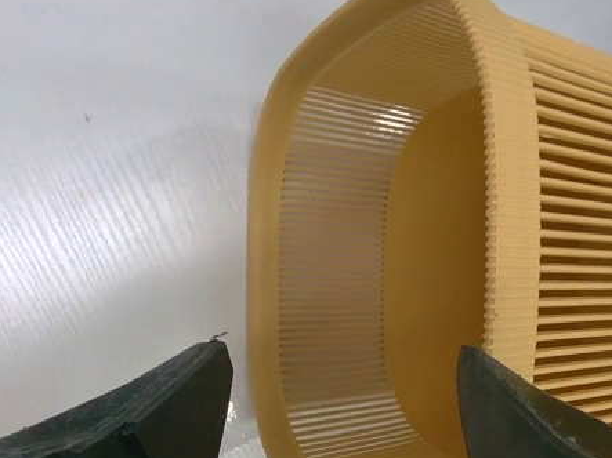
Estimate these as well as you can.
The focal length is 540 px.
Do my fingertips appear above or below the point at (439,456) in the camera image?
above

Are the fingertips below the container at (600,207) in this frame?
yes

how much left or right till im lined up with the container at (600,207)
0.086 meters to the right

